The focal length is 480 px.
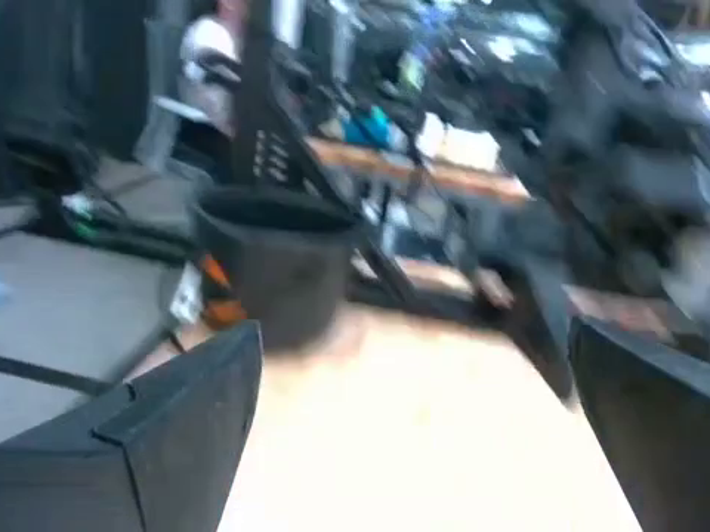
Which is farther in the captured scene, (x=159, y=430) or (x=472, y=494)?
(x=472, y=494)

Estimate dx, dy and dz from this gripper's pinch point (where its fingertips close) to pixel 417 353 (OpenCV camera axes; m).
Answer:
(0.054, 0.080, 0.426)

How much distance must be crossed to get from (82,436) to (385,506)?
0.33m

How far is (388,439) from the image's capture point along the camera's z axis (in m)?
0.41

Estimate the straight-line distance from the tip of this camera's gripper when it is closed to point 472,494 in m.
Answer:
0.31

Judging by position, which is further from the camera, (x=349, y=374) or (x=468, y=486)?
(x=349, y=374)

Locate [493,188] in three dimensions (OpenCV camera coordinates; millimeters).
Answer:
(436, -245, 1491)

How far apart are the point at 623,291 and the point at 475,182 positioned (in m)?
1.29

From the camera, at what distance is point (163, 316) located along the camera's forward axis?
0.52 meters

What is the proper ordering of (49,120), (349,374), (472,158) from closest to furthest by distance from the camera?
(349,374) → (49,120) → (472,158)

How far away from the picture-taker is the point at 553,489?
38.2 cm

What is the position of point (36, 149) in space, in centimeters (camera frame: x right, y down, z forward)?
(-39.1, -14.3, 60.6)

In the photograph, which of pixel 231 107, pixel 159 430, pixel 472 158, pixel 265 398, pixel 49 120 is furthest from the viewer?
pixel 472 158

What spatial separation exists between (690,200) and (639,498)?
227 millimetres

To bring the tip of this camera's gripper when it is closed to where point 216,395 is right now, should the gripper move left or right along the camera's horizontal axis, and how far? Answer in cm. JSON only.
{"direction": "left", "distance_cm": 4.0}

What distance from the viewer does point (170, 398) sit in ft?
0.23

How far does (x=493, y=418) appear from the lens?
1.484 feet

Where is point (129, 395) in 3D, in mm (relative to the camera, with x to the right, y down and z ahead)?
(-33, 19, 72)

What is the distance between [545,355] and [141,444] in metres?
0.24

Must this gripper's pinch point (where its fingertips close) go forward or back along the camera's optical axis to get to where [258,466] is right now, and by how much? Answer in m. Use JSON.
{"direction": "forward", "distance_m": 0.251}

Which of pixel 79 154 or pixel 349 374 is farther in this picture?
pixel 79 154

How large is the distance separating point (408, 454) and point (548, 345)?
18.7 cm

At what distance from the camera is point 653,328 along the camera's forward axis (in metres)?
0.27

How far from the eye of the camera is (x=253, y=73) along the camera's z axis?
1.725 feet

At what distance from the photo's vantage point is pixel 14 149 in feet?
1.99

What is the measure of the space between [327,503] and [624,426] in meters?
0.30

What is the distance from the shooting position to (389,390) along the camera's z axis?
18.42 inches
